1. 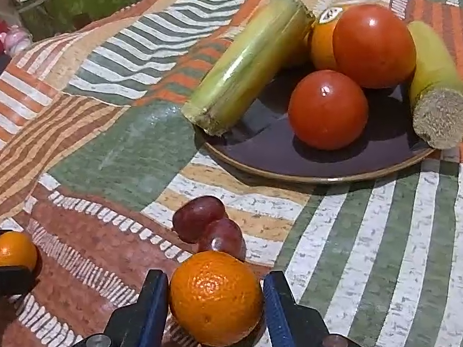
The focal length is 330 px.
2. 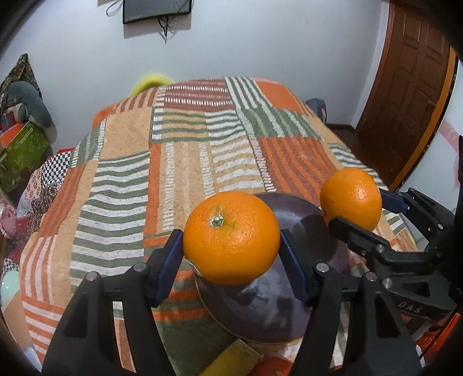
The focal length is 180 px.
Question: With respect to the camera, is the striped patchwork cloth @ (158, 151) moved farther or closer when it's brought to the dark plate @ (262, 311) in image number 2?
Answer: closer

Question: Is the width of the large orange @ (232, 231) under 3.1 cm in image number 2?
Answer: no

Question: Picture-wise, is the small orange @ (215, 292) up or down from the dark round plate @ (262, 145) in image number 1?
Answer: down

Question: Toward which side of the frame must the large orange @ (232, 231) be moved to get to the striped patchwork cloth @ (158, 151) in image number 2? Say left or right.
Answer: left

